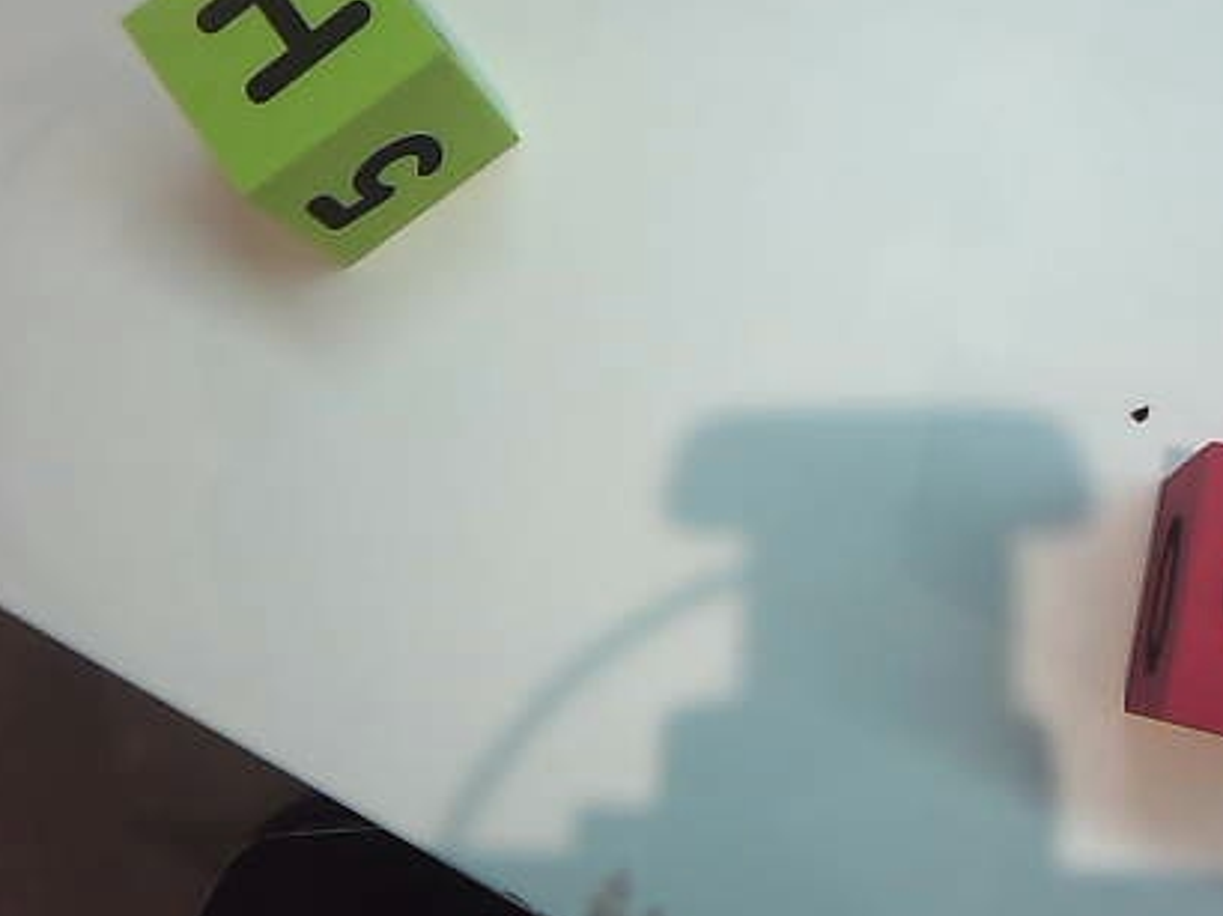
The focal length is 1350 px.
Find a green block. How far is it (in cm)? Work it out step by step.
Position in the image: (308, 67)
Opposite edges: (216, 157), (419, 5)
Size in the image = √((419 − 216)² + (157 − 5)²) = 254 px
Physical size ≈ 5.1 cm
Depth = focal length × physical size / size in the image = 1350 × 5.1 / 254 = 27.1 cm
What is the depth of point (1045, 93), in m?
0.307
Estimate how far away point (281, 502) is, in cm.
31.4
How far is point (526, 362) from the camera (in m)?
0.312
